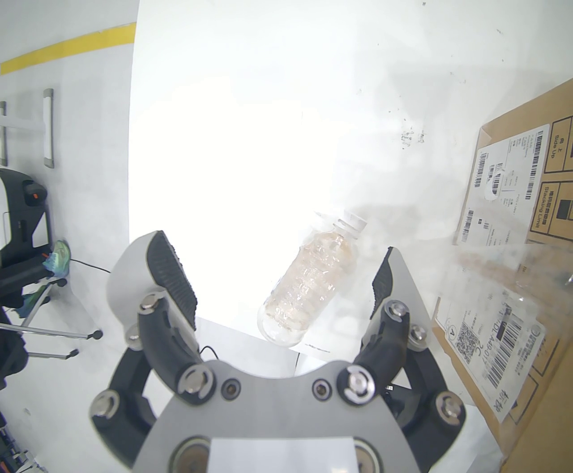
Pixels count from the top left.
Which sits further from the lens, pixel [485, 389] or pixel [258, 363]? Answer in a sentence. Pixel [258, 363] is further away.
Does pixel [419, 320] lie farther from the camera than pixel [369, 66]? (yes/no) no
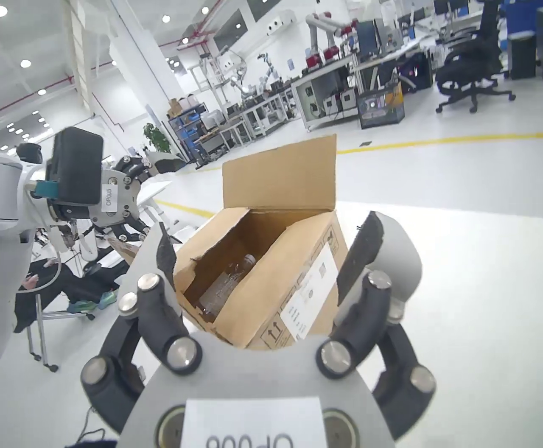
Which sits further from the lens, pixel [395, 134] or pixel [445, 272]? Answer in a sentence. Pixel [395, 134] is further away.
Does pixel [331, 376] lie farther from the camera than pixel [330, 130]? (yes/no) no
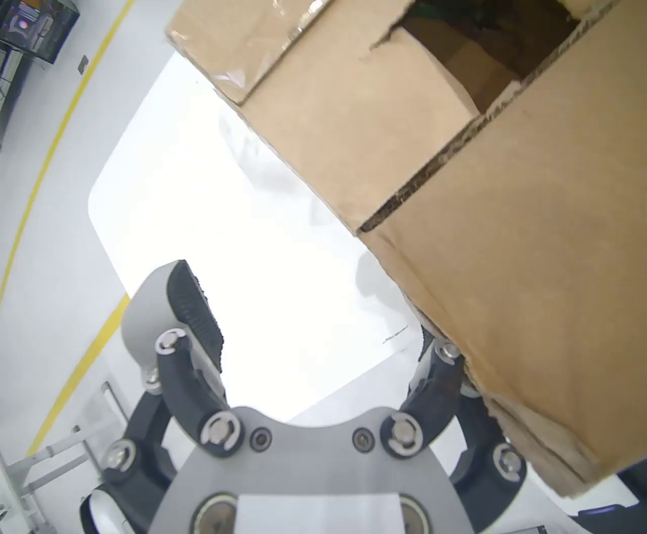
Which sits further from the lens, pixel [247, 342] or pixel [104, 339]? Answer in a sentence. Pixel [104, 339] is further away.
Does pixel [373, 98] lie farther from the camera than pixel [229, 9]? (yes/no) no
